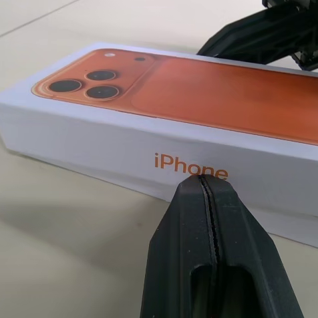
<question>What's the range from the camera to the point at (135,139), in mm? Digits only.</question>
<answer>101</answer>
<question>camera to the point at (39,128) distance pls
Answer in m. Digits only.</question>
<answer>0.118</answer>
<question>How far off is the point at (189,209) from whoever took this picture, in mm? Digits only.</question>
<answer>69</answer>
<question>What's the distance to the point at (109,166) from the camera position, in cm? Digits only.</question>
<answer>11.6</answer>
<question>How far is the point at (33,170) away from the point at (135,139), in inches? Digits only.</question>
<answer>2.6</answer>
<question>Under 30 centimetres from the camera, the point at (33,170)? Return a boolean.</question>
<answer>True</answer>
